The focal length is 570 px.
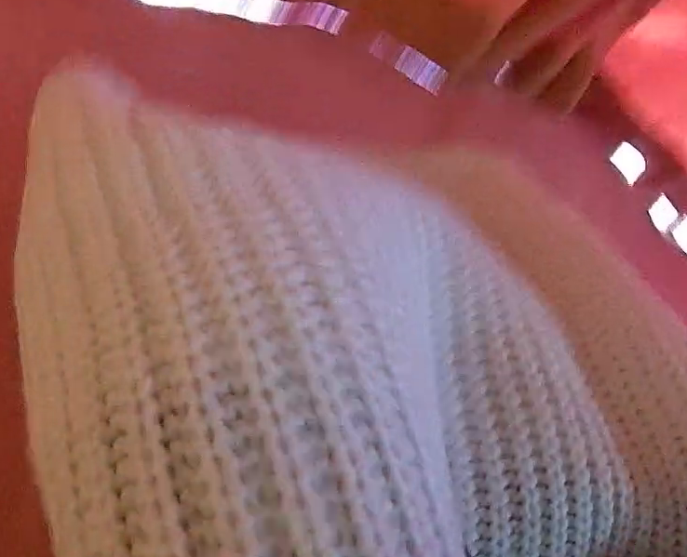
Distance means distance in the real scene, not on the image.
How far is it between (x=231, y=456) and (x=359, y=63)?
0.353m

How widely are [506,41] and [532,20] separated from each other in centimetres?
3.0

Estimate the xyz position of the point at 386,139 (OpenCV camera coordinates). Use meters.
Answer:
(0.026, -0.084, 0.333)

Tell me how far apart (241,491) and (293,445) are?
0.40 inches

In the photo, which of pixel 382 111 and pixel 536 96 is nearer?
pixel 382 111

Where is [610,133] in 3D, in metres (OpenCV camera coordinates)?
(0.305, -0.180, 0.594)

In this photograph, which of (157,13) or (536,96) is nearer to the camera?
(157,13)

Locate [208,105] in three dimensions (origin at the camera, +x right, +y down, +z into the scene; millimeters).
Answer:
(-64, -88, 268)

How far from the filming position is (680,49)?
49.3cm

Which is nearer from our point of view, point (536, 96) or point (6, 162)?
point (6, 162)

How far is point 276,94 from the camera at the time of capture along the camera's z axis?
0.302 m

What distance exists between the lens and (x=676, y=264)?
0.529m

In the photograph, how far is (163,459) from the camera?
74mm

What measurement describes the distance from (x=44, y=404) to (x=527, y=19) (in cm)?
46.6

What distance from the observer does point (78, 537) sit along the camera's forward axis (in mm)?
71

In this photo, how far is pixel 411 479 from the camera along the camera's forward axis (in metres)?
0.083

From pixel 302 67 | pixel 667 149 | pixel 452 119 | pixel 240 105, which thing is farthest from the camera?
pixel 667 149

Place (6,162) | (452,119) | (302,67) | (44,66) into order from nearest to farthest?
(6,162), (44,66), (302,67), (452,119)

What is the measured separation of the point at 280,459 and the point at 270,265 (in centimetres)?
3.7

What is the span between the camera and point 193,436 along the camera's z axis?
76 millimetres

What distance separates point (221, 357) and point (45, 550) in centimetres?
9.0

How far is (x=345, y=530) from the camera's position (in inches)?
2.86

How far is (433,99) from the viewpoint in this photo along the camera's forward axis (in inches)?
15.92
